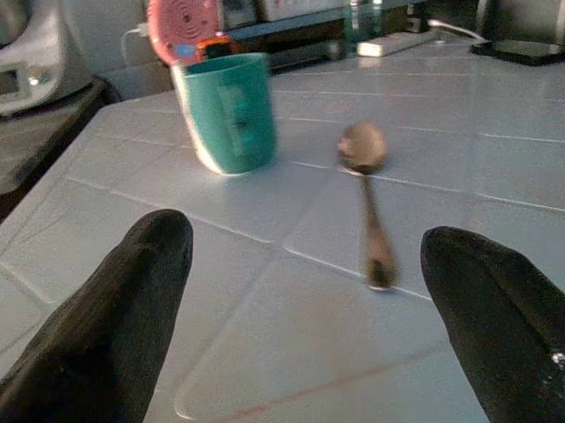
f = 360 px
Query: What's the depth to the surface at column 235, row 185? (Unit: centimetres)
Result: 31.6
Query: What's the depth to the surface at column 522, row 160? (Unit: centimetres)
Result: 27.2
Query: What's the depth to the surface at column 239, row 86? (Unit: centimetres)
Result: 26.9
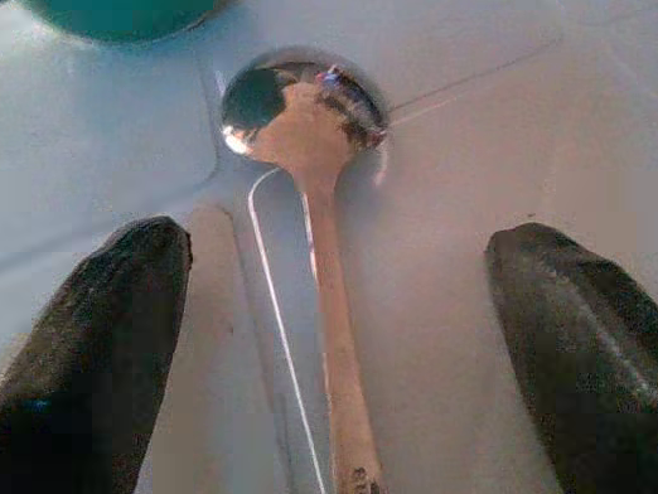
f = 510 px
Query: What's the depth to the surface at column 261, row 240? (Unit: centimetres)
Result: 11.4
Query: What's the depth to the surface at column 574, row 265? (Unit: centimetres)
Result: 7.7
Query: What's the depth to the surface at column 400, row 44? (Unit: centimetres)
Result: 15.7
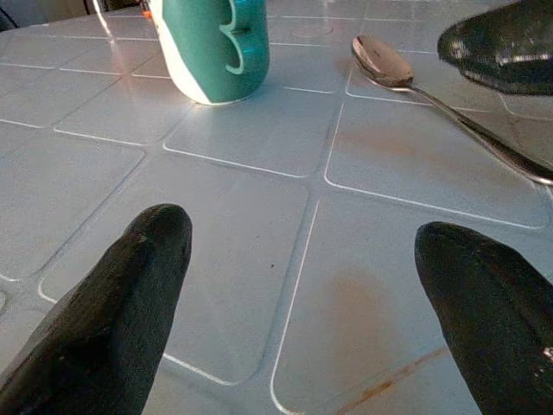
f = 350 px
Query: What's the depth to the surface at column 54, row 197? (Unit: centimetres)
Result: 19.3
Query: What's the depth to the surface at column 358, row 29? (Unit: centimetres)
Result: 38.0
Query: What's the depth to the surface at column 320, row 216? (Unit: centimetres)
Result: 16.2
